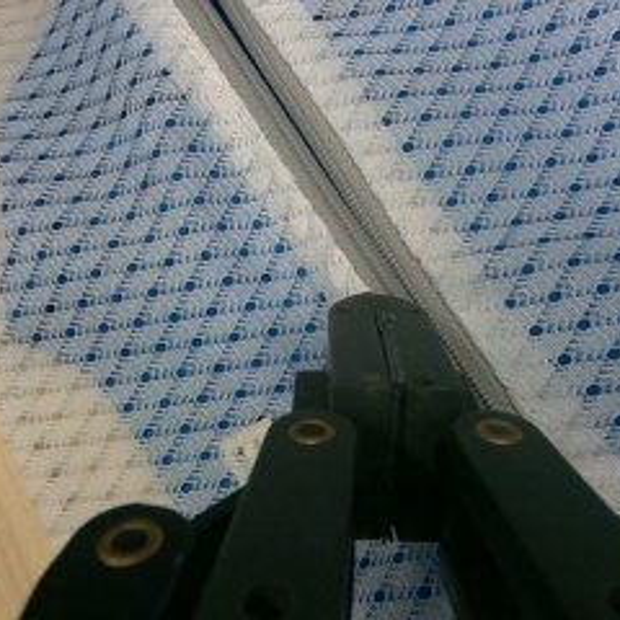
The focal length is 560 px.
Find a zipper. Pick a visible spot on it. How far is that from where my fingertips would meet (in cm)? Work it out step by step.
Where the fingertips would meet: pixel (368, 342), depth ≈ 11.2 cm
Zipper: pixel (321, 166), depth ≈ 12.6 cm
Forward = object depth - fingertip depth = 12.6 - 11.2 = 1.4 cm
Right of the fingertips ≈ -0.9 cm
Down from the fingertips ≈ -3.9 cm
Distance = √(forward² + right² + down²) = √(1.4² + (-0.9)² + (-3.9)²) = 4.2 cm
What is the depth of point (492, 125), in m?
0.122
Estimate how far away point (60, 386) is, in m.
0.123
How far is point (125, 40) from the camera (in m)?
0.138
